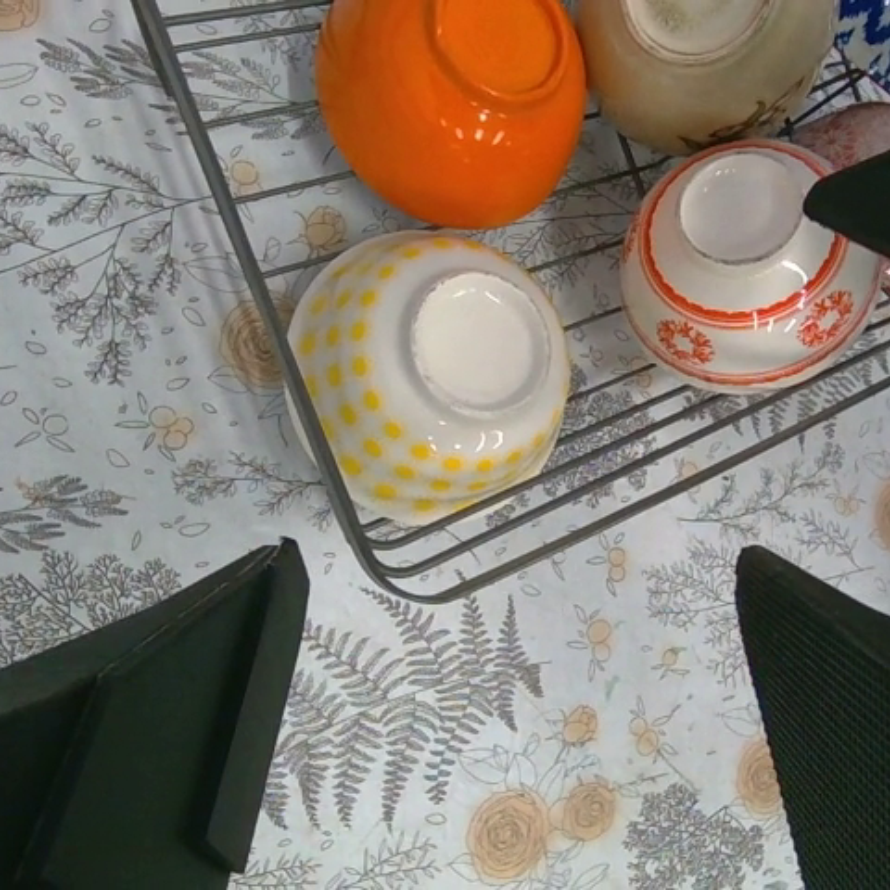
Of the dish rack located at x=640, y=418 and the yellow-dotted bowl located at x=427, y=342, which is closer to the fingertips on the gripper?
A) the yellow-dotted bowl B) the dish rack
A

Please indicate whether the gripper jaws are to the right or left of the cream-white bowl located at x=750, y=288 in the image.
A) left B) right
A

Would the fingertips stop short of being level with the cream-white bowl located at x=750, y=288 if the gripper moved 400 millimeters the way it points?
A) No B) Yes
A

